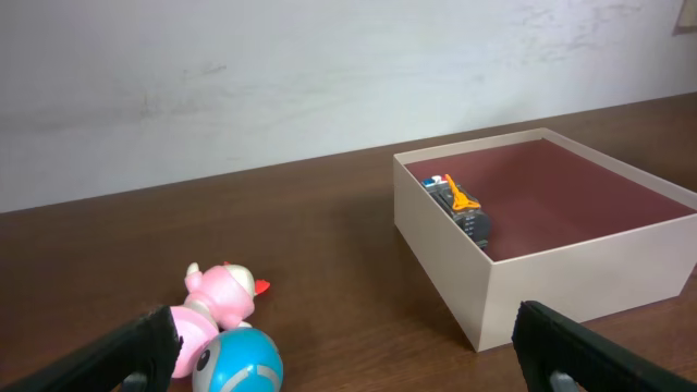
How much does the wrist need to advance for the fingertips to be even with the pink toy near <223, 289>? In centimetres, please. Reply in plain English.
16.7cm or so.
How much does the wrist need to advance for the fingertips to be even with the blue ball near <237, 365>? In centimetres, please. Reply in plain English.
The blue ball near <237, 365>: 8.0cm.
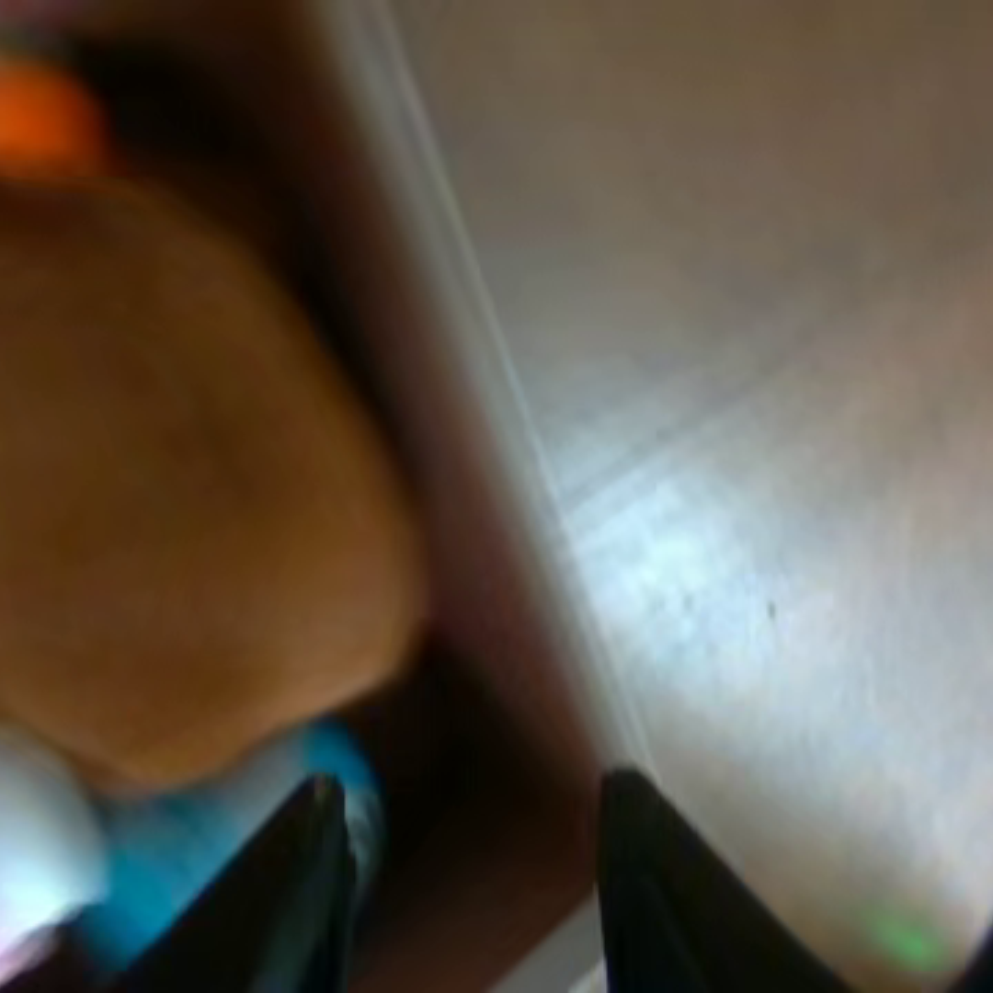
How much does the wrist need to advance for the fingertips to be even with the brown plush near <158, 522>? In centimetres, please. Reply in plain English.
5.7cm or so.
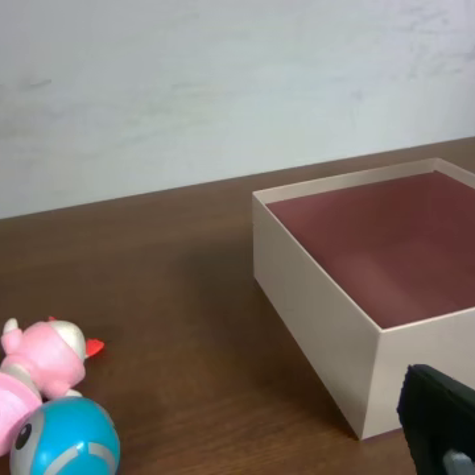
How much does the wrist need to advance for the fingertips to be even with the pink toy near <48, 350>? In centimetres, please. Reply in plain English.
16.7cm or so.
